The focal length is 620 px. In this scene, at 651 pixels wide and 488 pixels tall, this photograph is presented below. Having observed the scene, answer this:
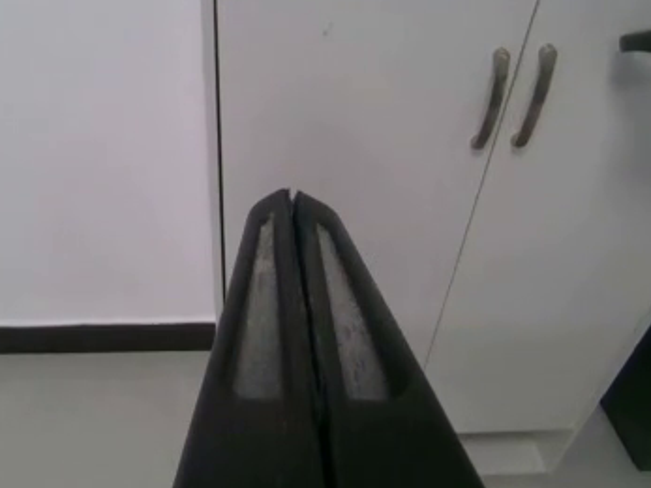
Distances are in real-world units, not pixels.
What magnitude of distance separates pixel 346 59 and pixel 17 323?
769 millimetres

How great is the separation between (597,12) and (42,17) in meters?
0.547

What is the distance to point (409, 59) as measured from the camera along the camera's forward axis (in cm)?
46.4

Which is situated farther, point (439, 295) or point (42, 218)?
point (42, 218)

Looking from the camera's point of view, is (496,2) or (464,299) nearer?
(496,2)

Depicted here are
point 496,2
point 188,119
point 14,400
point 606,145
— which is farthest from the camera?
point 14,400

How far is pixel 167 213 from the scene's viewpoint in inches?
33.38

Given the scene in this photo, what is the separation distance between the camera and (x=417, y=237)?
590mm

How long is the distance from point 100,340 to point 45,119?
41.5 cm

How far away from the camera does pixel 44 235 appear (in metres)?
0.841

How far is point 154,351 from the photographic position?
1.014 m

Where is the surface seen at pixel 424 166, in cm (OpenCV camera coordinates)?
(8.1, -6.6, 53.3)

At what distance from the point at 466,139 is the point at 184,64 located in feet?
1.176

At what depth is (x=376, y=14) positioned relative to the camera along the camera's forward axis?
0.435 m

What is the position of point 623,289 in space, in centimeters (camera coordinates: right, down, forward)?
(30.5, 4.8, 68.3)

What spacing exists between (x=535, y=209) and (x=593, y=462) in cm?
57.9

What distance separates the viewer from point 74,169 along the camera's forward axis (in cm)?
77.8

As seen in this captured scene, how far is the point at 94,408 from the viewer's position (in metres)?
0.935

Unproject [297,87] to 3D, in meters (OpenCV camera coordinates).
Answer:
(-0.023, -0.117, 0.458)

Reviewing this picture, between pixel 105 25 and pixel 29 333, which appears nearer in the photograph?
pixel 105 25

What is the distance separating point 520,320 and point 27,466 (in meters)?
0.715

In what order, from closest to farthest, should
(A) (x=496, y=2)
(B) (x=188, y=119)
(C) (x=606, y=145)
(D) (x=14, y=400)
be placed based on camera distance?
(A) (x=496, y=2), (C) (x=606, y=145), (B) (x=188, y=119), (D) (x=14, y=400)

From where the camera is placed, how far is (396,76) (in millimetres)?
471
